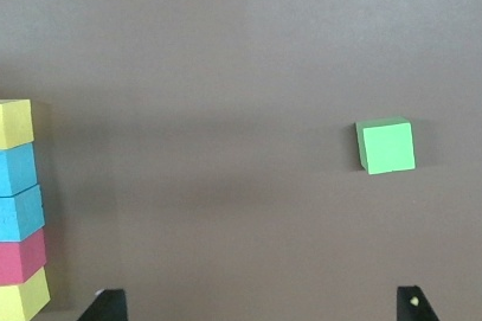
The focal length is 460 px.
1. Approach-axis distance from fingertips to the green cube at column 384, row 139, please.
15.8 inches in the pointing direction.
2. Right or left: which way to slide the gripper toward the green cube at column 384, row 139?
Going by the photo, right.
